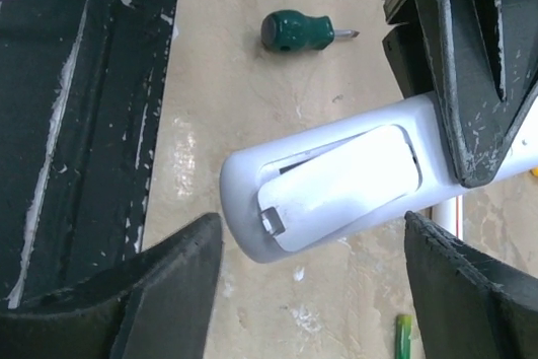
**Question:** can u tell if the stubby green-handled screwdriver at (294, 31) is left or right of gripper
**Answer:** left

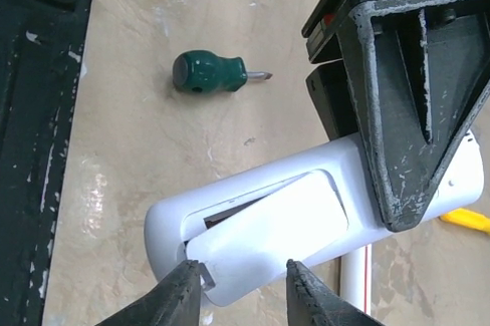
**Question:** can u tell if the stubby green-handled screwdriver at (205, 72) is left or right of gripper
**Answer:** left

